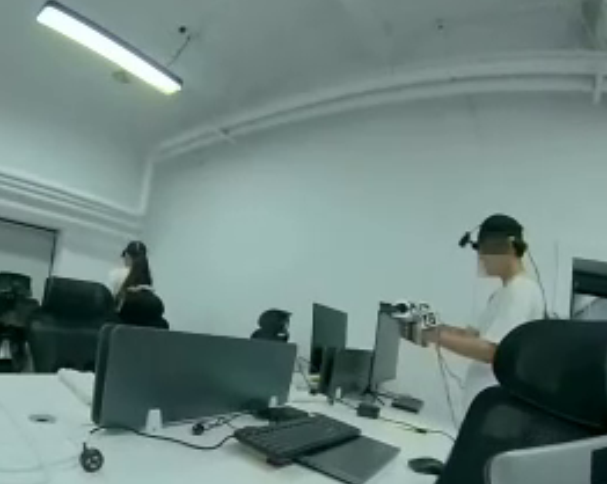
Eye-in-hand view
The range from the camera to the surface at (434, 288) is 8 feet.
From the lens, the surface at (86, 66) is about 9 feet away.
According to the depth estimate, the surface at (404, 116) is 10 feet from the camera.
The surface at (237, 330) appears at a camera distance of 10 feet.
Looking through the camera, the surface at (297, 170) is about 11 feet away.
